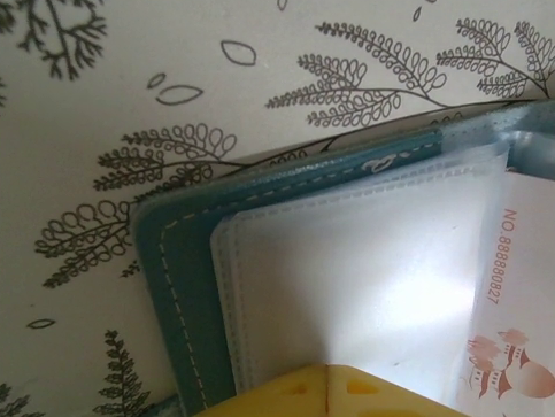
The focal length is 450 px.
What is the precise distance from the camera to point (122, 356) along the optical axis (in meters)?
0.077

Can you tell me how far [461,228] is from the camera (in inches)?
3.54

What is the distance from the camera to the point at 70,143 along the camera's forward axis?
0.198 ft

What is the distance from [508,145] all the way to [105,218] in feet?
0.257

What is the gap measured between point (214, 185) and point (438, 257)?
4.9 cm

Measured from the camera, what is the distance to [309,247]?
0.256 ft

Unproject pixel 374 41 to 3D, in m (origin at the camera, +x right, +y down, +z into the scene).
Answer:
(0.016, -0.027, 0.073)

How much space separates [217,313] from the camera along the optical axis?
0.257 feet

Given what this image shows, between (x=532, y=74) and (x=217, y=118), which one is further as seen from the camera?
(x=532, y=74)

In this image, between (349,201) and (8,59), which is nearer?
(8,59)

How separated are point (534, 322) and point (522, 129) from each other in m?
0.043

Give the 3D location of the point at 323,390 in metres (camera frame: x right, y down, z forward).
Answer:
(0.008, 0.032, 0.077)

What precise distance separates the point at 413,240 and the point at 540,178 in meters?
0.029

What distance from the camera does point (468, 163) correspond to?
3.36 inches

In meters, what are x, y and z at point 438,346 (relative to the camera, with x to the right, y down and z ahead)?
(0.038, 0.033, 0.102)

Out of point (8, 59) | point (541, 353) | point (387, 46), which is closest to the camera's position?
point (8, 59)

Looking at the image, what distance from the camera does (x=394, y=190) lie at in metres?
0.080

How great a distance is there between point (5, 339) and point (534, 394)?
0.363ft

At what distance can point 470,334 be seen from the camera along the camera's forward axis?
0.105m

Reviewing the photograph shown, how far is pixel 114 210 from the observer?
6.6cm

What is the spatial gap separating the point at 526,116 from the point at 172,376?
88mm

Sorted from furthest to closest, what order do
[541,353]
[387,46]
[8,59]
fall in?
1. [541,353]
2. [387,46]
3. [8,59]

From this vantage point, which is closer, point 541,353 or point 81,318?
point 81,318
